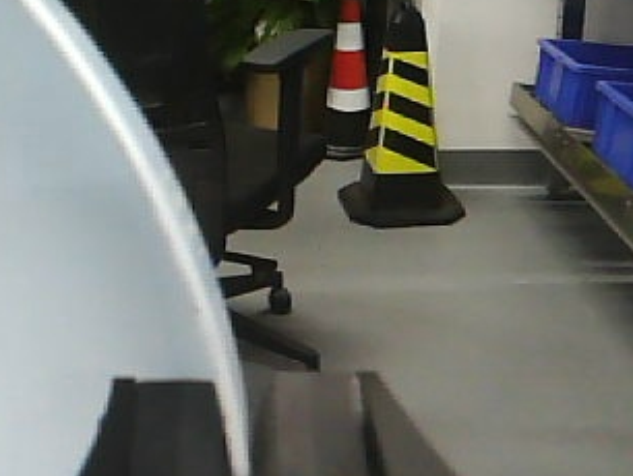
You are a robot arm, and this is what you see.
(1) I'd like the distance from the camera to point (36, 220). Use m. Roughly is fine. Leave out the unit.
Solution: 0.13
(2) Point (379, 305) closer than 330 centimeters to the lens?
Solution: yes
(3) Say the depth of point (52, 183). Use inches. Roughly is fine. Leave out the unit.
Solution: 5
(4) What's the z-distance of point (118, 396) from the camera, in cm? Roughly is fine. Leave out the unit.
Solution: 10
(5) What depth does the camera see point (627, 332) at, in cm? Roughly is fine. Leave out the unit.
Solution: 231
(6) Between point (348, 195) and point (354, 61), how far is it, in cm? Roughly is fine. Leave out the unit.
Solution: 54
